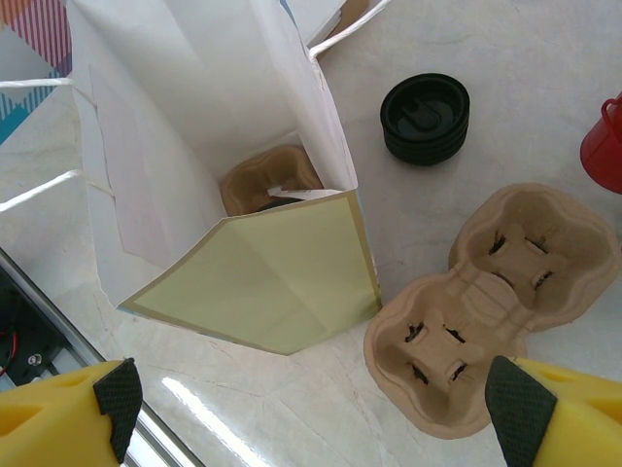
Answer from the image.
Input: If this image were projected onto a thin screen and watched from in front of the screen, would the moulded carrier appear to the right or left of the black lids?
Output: left
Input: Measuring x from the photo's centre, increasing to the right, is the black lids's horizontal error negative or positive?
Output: positive
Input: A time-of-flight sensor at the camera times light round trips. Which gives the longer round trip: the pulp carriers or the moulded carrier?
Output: the moulded carrier
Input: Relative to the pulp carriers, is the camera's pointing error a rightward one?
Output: no
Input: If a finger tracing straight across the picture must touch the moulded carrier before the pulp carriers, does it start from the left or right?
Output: left
